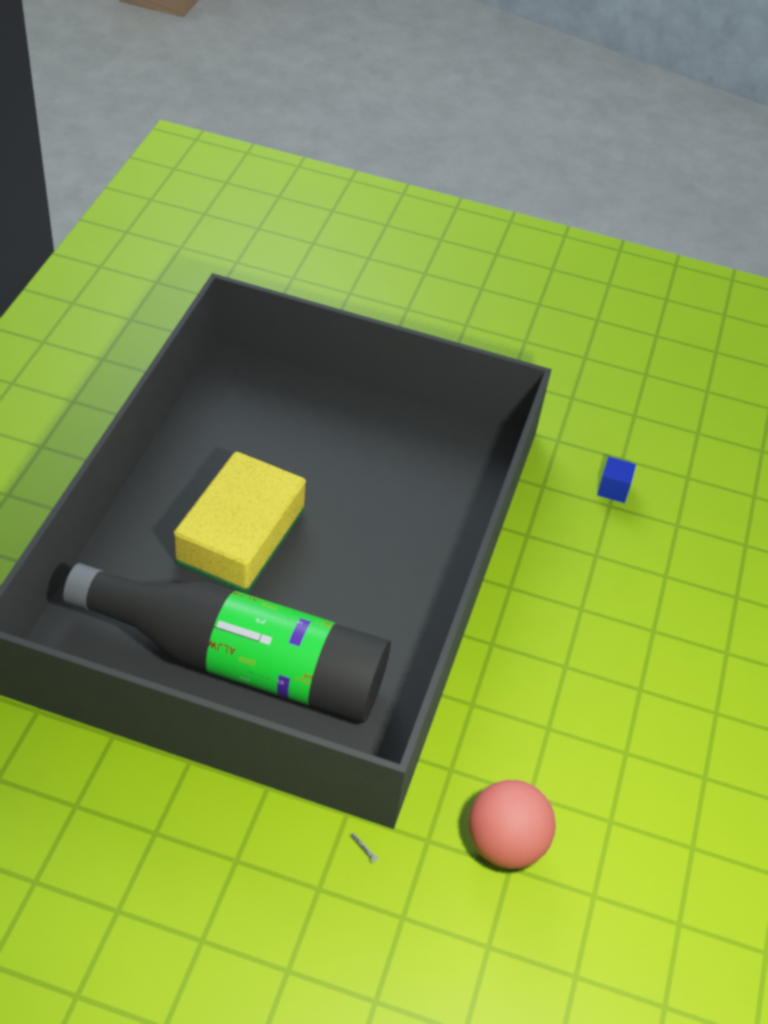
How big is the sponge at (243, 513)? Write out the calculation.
True span ≈ 10.2 cm
Opposite edges: (202, 575), (275, 467)
Span in the image = √((275 − 202)² + (575 − 467)²) = 130 px
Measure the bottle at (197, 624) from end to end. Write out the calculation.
True span ≈ 23.4 cm
Opposite edges: (66, 582), (380, 683)
Span in the image = √((380 − 66)² + (683 − 582)²) = 330 px
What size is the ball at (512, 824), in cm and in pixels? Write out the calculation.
True span ≈ 5.6 cm
Opposite edges: (481, 793), (543, 855)
Span in the image = √((543 − 481)² + (855 − 793)²) = 88 px
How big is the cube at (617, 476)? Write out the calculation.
True span ≈ 3.4 cm
Opposite edges: (611, 499), (622, 460)
Span in the image = √((622 − 611)² + (499 − 460)²) = 41 px
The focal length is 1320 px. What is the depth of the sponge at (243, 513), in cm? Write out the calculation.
Depth = focal length × true span ÷ span in the image = 1320 × 10.2 ÷ 130 = 103.6 cm
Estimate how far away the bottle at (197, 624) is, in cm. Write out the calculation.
Depth = focal length × true span ÷ span in the image = 1320 × 23.4 ÷ 330 = 93.6 cm
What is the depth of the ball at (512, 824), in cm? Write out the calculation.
Depth = focal length × true span ÷ span in the image = 1320 × 5.6 ÷ 88 = 84.0 cm
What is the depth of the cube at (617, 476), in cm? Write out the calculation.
Depth = focal length × true span ÷ span in the image = 1320 × 3.4 ÷ 41 = 109.5 cm
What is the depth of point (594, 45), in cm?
330.4
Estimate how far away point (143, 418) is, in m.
1.05
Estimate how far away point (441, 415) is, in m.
1.14
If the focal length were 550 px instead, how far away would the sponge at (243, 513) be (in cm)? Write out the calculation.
Depth = focal length × true span ÷ span in the image = 550 × 10.2 ÷ 130 = 43.2 cm
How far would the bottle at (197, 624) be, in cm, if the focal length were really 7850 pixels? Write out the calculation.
Depth = focal length × true span ÷ span in the image = 7850 × 23.4 ÷ 330 = 556.6 cm
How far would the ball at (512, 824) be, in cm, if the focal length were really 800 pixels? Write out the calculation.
Depth = focal length × true span ÷ span in the image = 800 × 5.6 ÷ 88 = 50.9 cm
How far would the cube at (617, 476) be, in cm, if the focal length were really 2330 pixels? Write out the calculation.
Depth = focal length × true span ÷ span in the image = 2330 × 3.4 ÷ 41 = 193.2 cm
